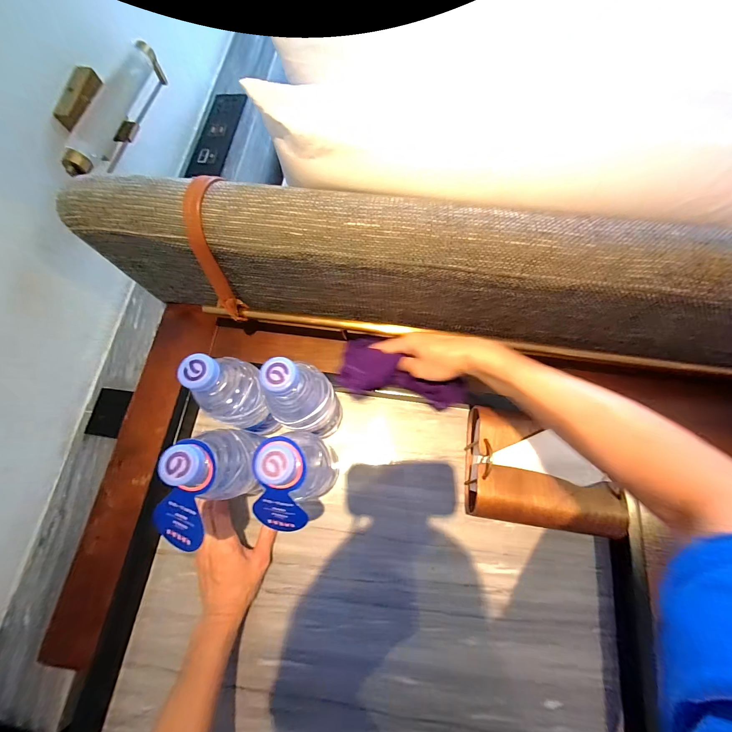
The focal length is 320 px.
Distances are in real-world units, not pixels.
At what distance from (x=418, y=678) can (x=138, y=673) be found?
32.4 centimetres

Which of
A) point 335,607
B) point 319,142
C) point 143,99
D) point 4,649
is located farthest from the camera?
point 143,99

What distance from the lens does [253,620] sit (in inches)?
15.04

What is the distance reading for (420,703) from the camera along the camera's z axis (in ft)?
1.196

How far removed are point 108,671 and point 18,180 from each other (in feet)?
2.122

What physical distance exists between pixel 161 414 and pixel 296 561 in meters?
0.302

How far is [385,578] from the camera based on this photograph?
0.396 meters

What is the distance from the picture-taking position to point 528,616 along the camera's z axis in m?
0.378

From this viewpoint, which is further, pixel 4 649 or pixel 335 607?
pixel 4 649

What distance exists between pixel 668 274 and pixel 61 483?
89.5 centimetres

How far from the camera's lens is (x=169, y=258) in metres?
0.413

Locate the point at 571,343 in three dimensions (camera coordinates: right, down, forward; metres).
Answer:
(0.302, -0.033, 0.471)

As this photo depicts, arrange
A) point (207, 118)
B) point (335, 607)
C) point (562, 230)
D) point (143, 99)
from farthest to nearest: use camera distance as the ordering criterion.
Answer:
point (207, 118) > point (143, 99) > point (335, 607) > point (562, 230)

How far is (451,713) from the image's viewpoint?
0.362 metres

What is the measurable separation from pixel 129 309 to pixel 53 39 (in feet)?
1.424

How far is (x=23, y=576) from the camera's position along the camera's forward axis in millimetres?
505

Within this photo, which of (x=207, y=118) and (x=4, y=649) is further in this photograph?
(x=207, y=118)

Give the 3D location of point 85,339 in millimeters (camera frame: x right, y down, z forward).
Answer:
(-511, -48, 584)

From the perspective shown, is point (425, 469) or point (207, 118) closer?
point (425, 469)

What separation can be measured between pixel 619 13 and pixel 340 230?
2457 mm

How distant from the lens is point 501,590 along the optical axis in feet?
1.268

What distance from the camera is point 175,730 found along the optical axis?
0.905 ft

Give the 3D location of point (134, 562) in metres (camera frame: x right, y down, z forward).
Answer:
(-0.278, 0.236, 0.385)
